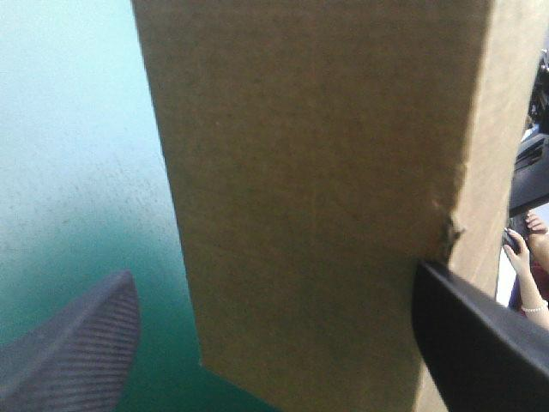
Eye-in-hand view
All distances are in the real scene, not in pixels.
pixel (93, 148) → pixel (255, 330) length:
28.9 cm
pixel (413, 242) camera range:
11.9 cm
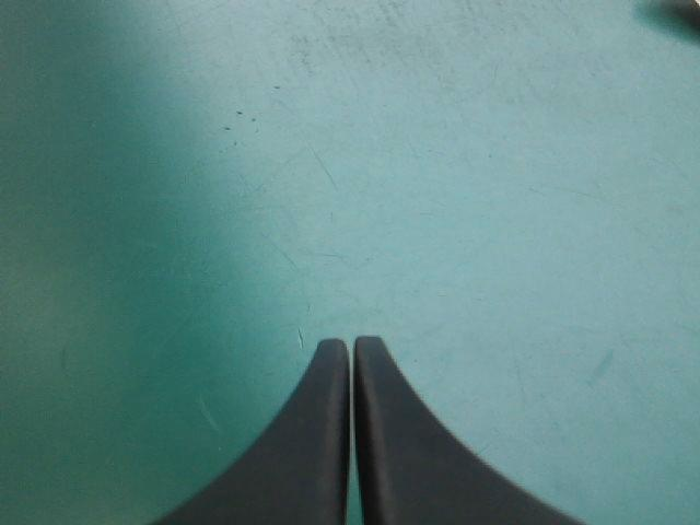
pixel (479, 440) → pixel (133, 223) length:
20.2 cm
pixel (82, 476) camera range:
23.2 cm
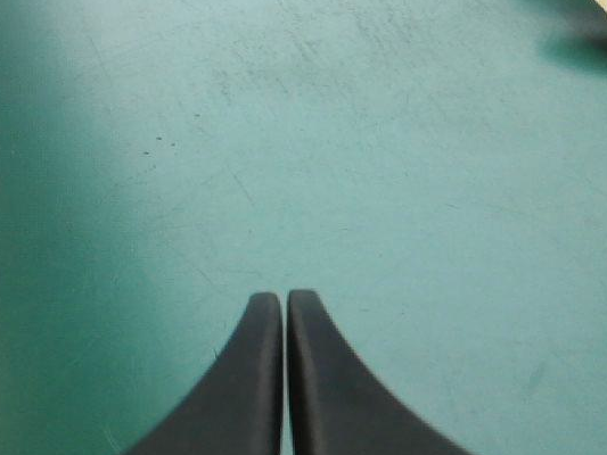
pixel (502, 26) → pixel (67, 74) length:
30.5 cm
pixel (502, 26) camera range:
40.5 cm
